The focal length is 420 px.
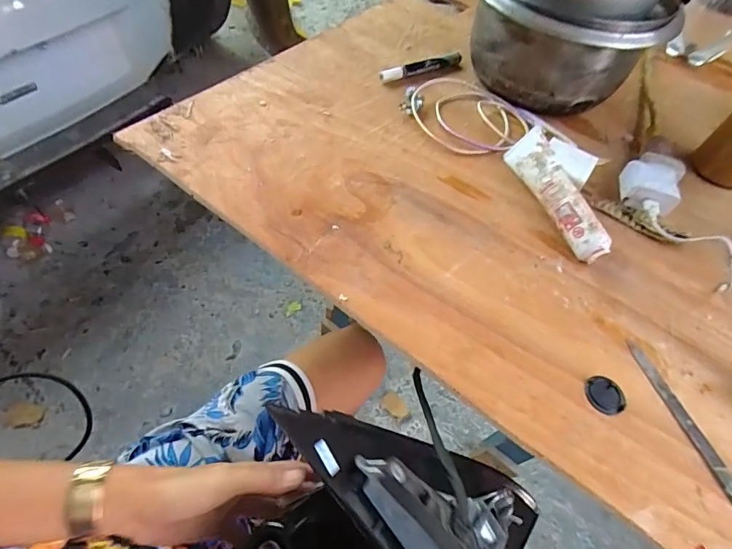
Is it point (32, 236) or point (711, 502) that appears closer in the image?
point (711, 502)

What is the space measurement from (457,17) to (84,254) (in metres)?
1.168

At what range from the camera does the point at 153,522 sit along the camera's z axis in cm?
31.1

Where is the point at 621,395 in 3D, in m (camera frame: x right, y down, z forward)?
(0.209, 0.099, 0.341)

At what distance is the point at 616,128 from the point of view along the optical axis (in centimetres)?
57.7

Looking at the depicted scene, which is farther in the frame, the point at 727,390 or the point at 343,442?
the point at 727,390

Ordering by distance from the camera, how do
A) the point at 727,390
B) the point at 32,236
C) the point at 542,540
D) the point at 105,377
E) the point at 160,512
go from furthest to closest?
the point at 32,236, the point at 105,377, the point at 542,540, the point at 727,390, the point at 160,512

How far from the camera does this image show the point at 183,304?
115.6 cm

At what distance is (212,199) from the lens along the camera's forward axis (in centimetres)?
41.6

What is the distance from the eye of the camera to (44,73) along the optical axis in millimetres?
935

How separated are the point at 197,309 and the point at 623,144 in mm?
1043

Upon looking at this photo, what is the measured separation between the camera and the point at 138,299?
1.156 m

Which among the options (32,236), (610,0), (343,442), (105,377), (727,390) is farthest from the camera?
(32,236)

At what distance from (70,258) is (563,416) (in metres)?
1.362

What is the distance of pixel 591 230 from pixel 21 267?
4.743 ft

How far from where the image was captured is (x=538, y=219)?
1.456 ft

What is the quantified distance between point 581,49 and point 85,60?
3.599ft

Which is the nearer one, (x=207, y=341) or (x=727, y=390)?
(x=727, y=390)

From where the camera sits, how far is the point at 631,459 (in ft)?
1.029

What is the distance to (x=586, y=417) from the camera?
1.074ft

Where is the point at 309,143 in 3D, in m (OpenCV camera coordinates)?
(-0.065, -0.151, 0.480)

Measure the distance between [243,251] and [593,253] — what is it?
104.8 centimetres

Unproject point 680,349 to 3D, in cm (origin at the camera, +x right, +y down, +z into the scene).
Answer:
(28.2, 6.8, 37.4)
